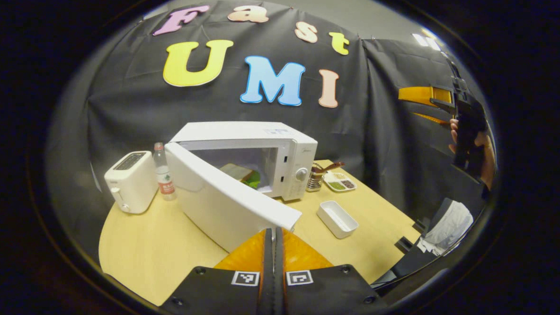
the point at 150,110 depth (m): 0.47
the point at 176,237 depth (m): 0.30
the metal utensil holder at 316,178 depth (m): 0.63
